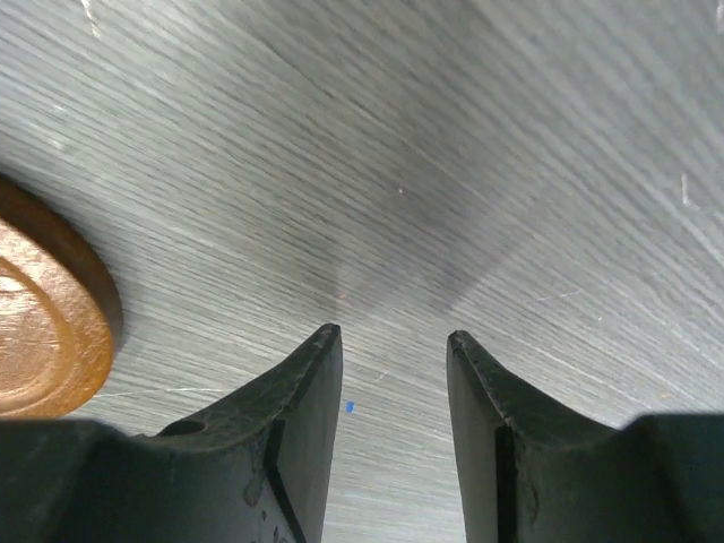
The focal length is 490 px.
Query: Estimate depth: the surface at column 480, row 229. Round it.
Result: ~13 cm
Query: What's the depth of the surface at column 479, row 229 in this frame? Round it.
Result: ~13 cm
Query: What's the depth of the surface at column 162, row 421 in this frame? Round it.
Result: ~19 cm
